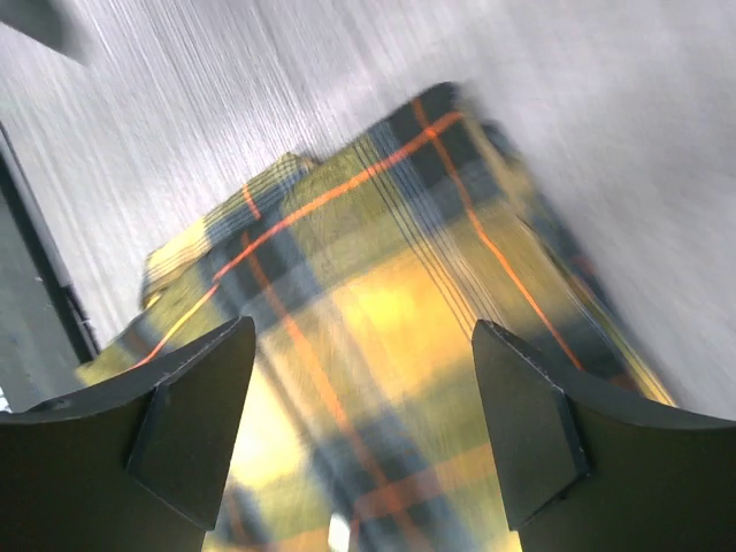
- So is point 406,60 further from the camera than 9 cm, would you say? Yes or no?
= yes
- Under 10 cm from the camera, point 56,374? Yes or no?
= no
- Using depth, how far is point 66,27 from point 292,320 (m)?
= 0.262
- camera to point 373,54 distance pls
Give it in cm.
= 22.3
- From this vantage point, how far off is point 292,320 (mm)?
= 216
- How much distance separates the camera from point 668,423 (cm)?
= 6.3
